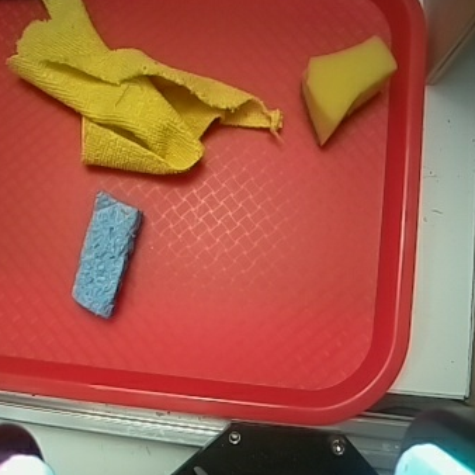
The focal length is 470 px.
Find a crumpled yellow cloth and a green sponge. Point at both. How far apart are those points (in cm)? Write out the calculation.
Crumpled yellow cloth: pixel (127, 100), depth ≈ 26.7 cm
Green sponge: pixel (347, 85), depth ≈ 26.5 cm
Gap across the image ≈ 12.9 cm
Depth gap = 26.7 - 26.5 = 0.2 cm
Total distance = √(gap across the image² + depth gap²) = √(12.9² + 0.2²) = 12.9 cm
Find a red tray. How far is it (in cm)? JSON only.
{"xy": [401, 266], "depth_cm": 27.3}
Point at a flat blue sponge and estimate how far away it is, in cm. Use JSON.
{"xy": [107, 255], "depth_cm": 27.3}
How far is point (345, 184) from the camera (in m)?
0.289
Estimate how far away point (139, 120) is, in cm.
26.4
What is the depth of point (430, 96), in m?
0.297
